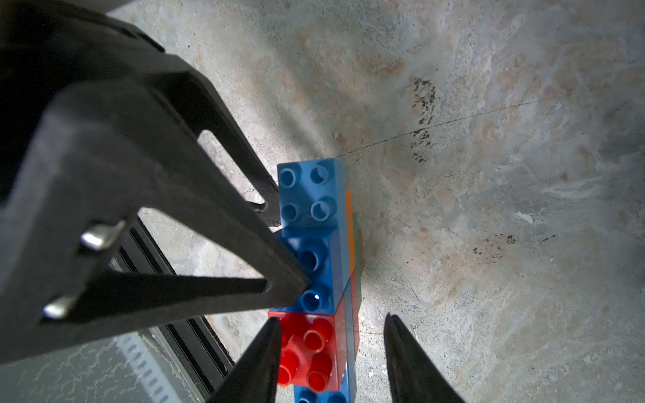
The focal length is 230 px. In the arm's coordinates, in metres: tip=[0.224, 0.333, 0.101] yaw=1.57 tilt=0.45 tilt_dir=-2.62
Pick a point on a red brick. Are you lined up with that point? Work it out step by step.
Red brick: at (311, 352)
Going straight down, the gripper lands at: (328, 326)
Gap right in the picture ≈ -0.007 m
Gap up in the picture ≈ -0.010 m
Picture right, in the arm's axes = (cos(yaw), sin(yaw)) = (cos(1.57), sin(1.57)) = (0.001, 1.000)
Picture up, in the arm's axes = (-sin(yaw), cos(yaw)) = (-1.000, 0.001)
Move = gap right × picture right + gap up × picture up = -0.007 × (0.001, 1.000) + (-0.010) × (-1.000, 0.001) = (0.010, -0.007) m
New position = tip + move = (0.224, 0.333) + (0.010, -0.007) = (0.234, 0.326) m
Distance to move = √(0.010² + (-0.007)²) = 0.012 m
Lined up (within 0.02 m)? 0.012 < 0.02, so yes
